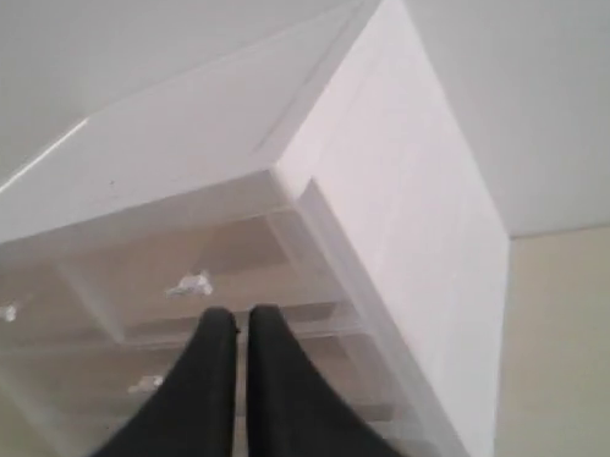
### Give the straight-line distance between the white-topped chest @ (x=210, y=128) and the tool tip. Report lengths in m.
Roughly 0.233 meters.

